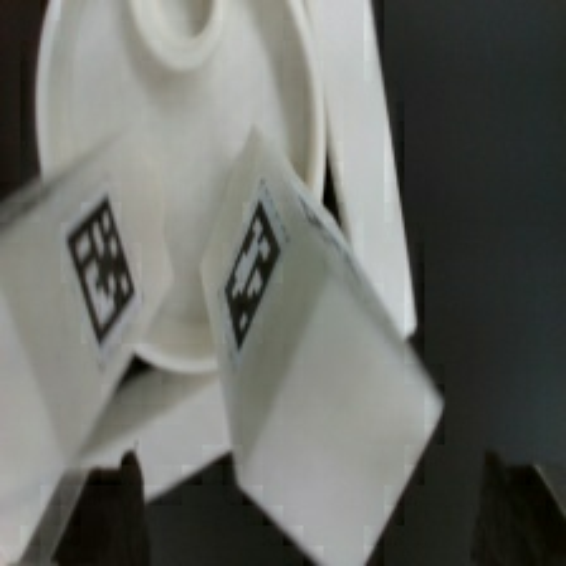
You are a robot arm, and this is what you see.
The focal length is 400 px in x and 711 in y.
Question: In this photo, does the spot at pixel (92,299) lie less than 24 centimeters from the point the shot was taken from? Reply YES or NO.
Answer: YES

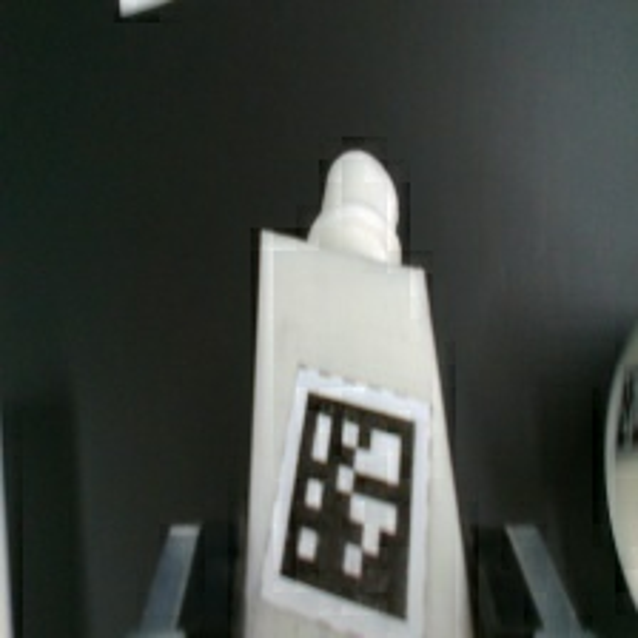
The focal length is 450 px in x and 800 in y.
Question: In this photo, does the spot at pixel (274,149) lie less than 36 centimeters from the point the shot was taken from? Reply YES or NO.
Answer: YES

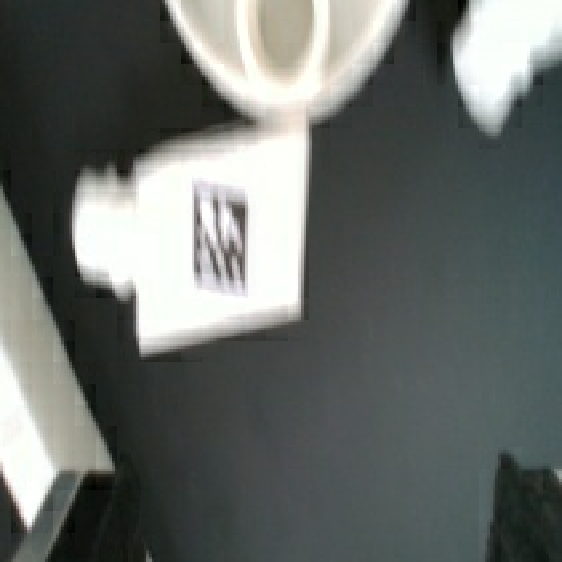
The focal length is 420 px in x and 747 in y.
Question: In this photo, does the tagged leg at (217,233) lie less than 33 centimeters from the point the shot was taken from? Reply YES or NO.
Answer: YES

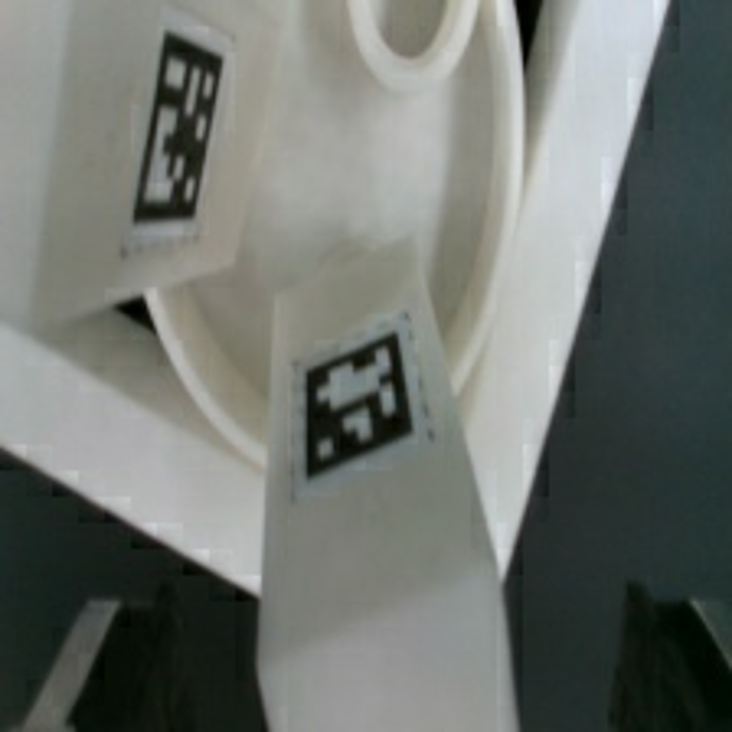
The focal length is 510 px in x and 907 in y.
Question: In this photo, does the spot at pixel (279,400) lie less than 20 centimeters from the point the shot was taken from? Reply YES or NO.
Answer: YES

